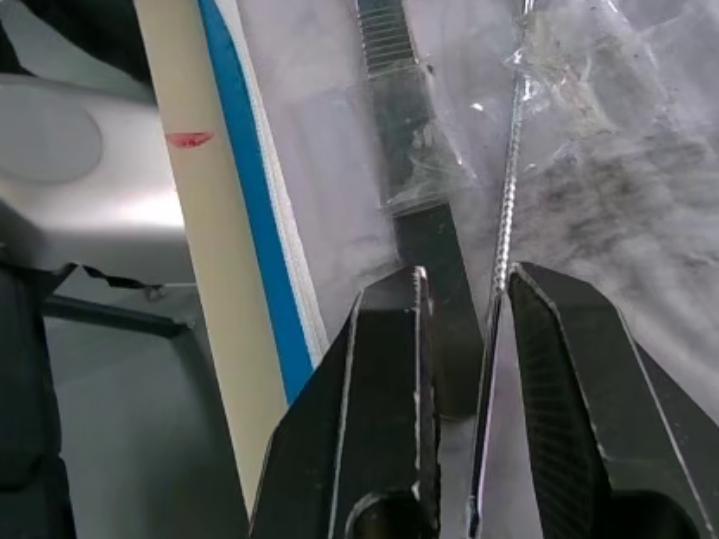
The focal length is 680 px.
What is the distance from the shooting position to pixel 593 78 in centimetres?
12.2

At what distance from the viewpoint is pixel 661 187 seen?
11.2 centimetres

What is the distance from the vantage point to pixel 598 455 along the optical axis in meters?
0.06

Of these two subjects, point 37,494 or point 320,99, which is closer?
point 320,99

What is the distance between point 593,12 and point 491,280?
5.8 cm

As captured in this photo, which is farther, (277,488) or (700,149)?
(700,149)

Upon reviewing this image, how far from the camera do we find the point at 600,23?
125 millimetres

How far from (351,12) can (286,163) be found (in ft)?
0.12

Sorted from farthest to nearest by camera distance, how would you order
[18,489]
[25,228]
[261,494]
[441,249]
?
[25,228]
[18,489]
[441,249]
[261,494]

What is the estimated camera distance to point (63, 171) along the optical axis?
0.31 m

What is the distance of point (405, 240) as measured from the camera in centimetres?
11.8

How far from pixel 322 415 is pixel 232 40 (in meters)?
0.10

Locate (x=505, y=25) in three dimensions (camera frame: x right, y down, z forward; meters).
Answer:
(0.029, -0.048, 0.130)

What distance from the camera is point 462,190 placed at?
120 millimetres

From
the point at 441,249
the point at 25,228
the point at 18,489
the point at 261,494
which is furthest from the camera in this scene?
the point at 25,228

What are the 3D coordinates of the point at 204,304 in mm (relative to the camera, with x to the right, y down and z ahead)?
(-29, 6, 130)

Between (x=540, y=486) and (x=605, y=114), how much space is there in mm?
69

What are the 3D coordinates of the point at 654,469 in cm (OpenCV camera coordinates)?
(2.6, 1.8, 5.9)

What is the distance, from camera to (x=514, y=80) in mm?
125

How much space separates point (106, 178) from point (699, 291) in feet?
0.94

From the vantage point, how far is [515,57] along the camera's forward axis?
0.13 m

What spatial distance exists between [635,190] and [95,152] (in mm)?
283

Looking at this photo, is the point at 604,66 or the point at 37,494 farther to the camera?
the point at 37,494
